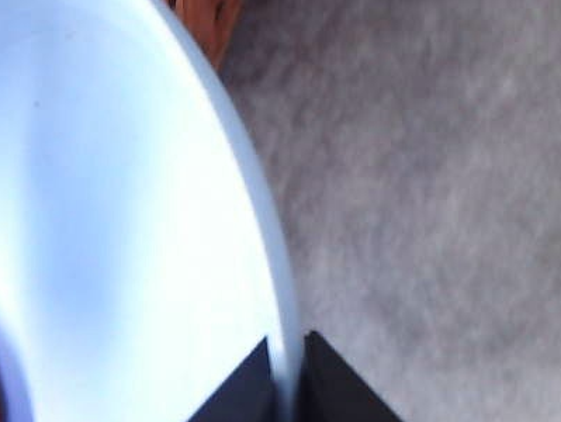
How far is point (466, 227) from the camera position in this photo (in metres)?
0.22

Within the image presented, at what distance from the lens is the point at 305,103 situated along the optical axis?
0.26 metres

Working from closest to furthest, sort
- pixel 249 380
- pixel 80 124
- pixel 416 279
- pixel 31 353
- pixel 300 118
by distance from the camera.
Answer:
pixel 249 380
pixel 80 124
pixel 31 353
pixel 416 279
pixel 300 118

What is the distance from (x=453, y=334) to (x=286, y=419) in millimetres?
139

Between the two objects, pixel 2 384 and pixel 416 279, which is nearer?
pixel 2 384

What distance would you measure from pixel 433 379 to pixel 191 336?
11.7 centimetres

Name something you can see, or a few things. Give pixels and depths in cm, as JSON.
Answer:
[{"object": "plate", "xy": [69, 186], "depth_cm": 17.1}]

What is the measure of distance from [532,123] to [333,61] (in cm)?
8.3

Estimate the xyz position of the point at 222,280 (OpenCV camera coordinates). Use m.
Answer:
(-0.012, 0.014, 0.132)

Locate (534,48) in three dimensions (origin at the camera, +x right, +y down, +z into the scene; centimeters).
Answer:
(8.4, -5.4, 21.0)

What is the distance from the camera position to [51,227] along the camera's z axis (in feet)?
0.59

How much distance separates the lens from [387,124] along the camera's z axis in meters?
0.24

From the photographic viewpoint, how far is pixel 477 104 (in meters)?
0.22

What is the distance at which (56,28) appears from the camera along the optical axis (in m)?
0.15

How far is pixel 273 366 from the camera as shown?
0.342 ft

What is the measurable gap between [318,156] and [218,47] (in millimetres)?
67

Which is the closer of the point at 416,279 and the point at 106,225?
the point at 106,225

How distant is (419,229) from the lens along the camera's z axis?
0.758 feet
